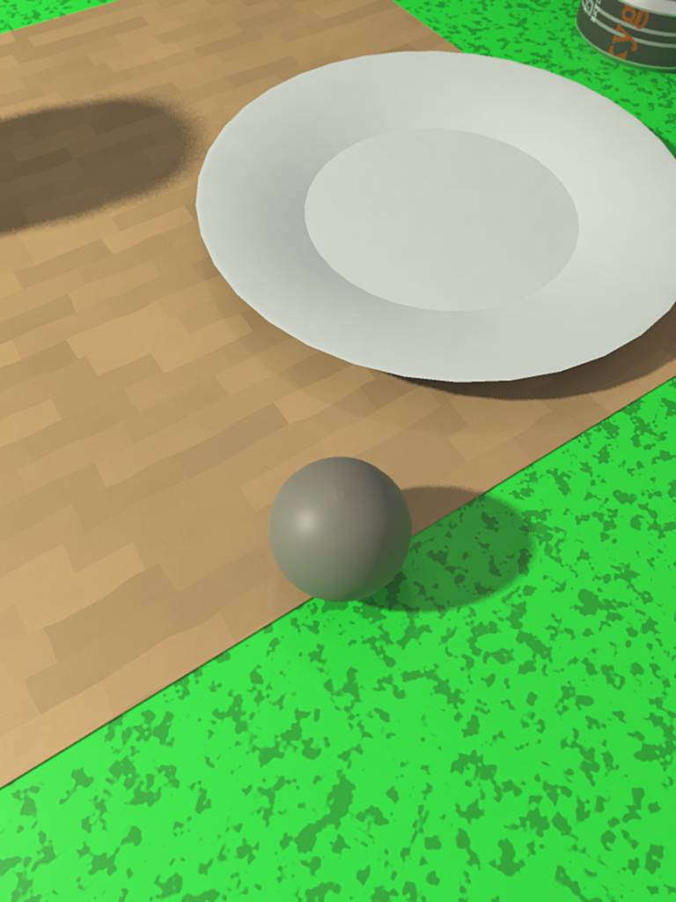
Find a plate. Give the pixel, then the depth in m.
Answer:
[444, 216], 0.305 m

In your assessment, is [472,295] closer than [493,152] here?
Yes

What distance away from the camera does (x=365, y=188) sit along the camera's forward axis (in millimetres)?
315

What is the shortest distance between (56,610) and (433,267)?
7.65 inches

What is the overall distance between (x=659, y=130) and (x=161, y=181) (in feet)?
0.817

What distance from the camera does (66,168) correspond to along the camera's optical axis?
12.86 inches

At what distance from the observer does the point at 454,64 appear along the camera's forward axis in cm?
34.8

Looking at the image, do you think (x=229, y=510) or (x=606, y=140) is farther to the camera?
(x=606, y=140)

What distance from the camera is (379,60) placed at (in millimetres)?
348

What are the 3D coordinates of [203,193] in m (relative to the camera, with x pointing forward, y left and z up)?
(0.292, 0.057, 0.109)

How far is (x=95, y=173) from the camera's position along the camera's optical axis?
1.067ft

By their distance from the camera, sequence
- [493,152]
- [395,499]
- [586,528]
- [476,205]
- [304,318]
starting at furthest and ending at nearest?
[493,152] → [476,205] → [304,318] → [586,528] → [395,499]

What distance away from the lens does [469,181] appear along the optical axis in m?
0.318

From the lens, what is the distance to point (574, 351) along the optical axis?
0.248m

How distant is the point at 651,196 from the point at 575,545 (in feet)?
0.553

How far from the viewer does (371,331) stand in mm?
258

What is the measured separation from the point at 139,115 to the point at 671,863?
14.81 inches

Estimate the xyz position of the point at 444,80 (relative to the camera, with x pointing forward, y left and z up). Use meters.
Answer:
(0.345, -0.054, 0.186)
